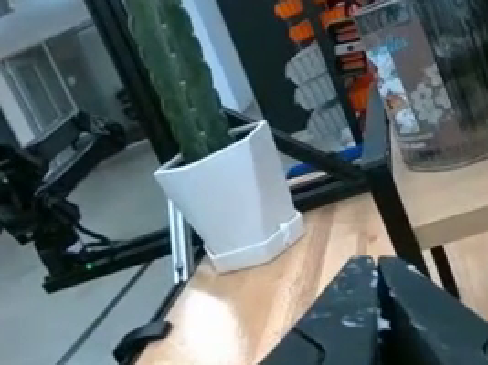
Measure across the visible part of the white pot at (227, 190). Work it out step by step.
True size ≈ 13.5 cm
Edge pixels: (213, 155), (263, 261)
Size in pixels = √((263 − 213)² + (261 − 155)²) = 117 px
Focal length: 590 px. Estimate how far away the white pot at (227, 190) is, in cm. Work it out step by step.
Depth = focal length × true size ÷ size in pixels = 590 × 13.5 ÷ 117 = 68.1 cm
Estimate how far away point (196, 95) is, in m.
0.667
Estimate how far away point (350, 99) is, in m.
2.876
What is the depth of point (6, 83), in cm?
441.0
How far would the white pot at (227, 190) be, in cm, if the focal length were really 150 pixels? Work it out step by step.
Depth = focal length × true size ÷ size in pixels = 150 × 13.5 ÷ 117 = 17.3 cm
